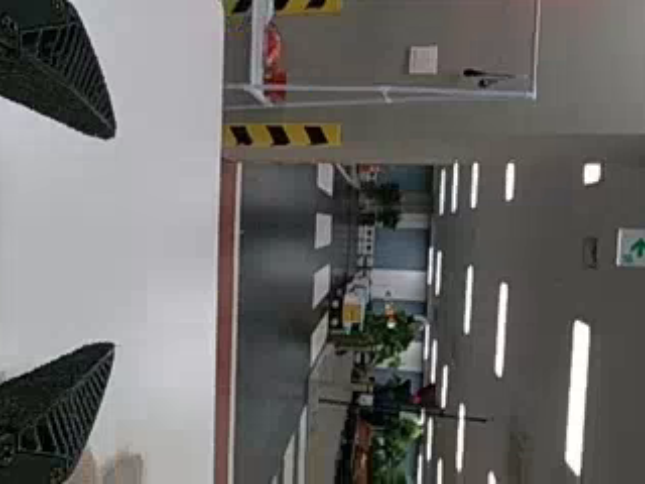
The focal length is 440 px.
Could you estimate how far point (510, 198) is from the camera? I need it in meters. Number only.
6.427
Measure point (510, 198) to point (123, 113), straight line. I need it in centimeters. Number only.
671.1
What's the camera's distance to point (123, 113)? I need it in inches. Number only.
14.1
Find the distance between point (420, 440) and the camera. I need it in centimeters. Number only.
1018.6
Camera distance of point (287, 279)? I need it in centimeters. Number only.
491.4
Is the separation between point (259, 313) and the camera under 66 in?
no
